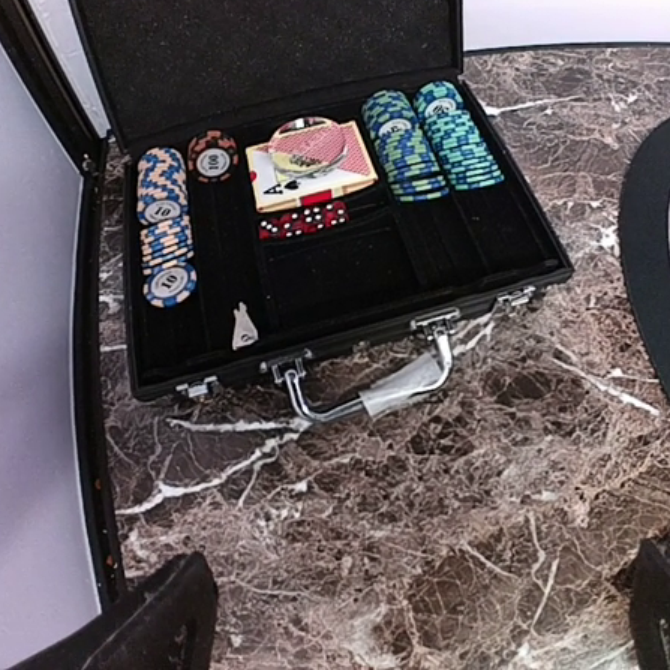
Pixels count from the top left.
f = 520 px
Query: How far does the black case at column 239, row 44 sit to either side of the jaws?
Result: Left by 14 cm
